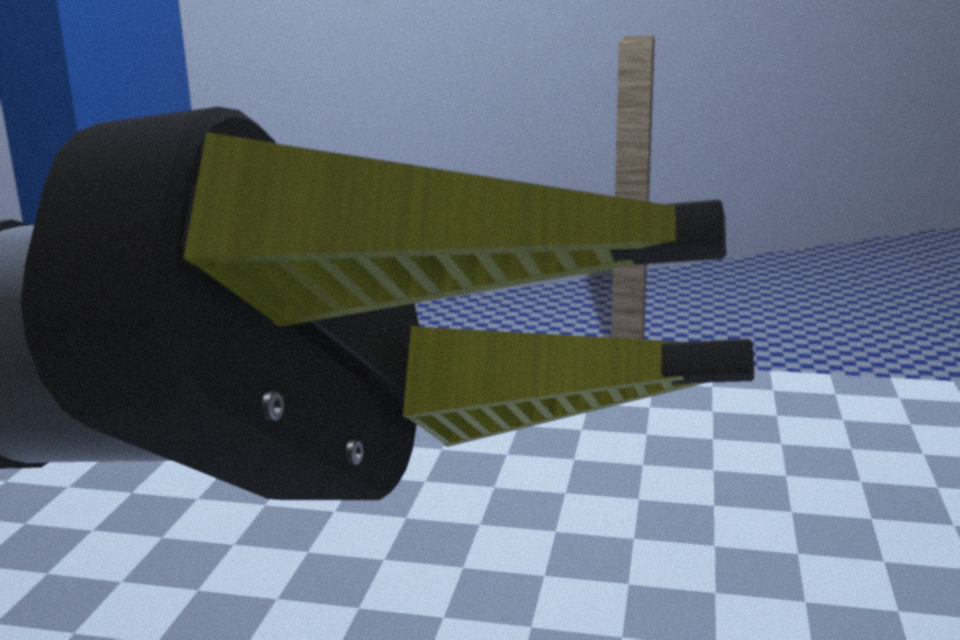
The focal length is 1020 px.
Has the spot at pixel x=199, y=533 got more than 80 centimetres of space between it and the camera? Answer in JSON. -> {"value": false}
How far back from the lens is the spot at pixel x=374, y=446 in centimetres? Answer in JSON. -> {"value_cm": 21.8}
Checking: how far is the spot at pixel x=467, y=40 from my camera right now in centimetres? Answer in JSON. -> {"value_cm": 293.3}
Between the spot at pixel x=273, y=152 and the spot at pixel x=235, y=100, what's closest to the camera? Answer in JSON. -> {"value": "spot at pixel x=273, y=152"}
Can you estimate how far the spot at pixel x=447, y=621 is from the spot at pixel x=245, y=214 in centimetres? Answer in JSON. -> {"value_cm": 24.0}
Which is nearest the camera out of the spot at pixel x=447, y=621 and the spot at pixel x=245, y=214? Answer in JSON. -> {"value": "spot at pixel x=245, y=214"}
